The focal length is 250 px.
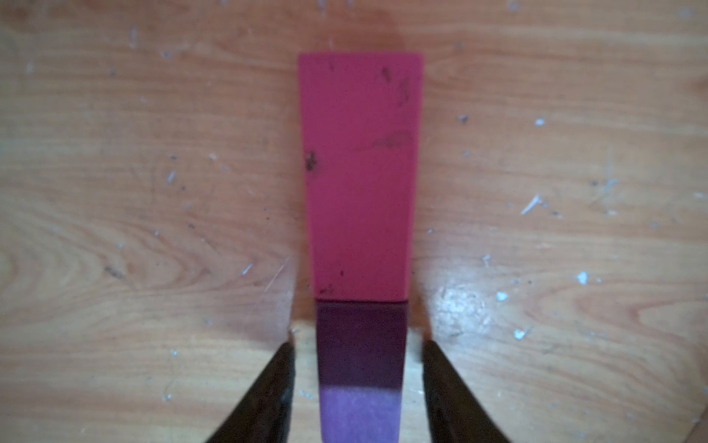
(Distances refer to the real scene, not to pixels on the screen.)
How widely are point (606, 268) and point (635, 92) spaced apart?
0.051 m

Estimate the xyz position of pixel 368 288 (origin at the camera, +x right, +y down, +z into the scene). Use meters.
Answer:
(0.003, 0.020, 0.072)

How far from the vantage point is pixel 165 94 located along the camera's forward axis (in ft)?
0.239

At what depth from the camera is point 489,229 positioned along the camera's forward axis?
0.081m

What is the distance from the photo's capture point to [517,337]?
0.093 metres

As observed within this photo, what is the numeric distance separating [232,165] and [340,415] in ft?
0.284

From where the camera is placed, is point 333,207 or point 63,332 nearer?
point 333,207

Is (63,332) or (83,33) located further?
(63,332)

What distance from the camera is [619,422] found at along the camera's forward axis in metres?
0.103

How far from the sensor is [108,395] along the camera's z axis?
4.32 inches

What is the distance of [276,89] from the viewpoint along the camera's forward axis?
7.1cm

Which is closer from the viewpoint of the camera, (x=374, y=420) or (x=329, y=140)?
(x=329, y=140)

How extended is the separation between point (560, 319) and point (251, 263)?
4.46 inches

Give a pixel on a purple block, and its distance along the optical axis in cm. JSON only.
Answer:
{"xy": [360, 368], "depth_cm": 7.9}

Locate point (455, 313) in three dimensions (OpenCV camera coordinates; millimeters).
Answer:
(36, 34, 91)

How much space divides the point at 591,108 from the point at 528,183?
0.024 metres

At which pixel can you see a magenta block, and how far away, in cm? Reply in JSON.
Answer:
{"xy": [360, 172], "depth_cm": 6.3}

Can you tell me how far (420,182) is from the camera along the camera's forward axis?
7.8 centimetres

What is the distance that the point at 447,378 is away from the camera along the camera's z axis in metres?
0.076
